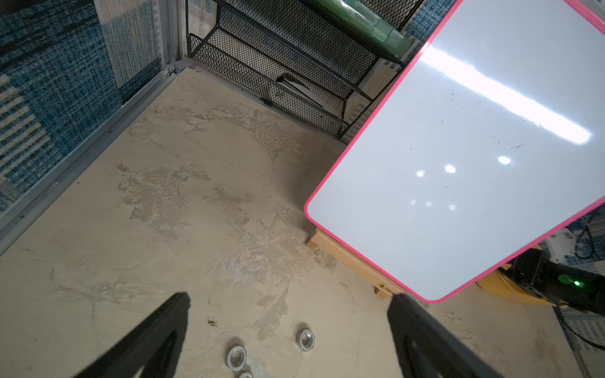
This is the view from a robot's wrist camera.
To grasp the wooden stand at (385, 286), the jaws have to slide right.
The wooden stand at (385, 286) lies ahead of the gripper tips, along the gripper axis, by 16.8cm.
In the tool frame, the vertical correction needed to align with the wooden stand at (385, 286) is 20.2cm down.
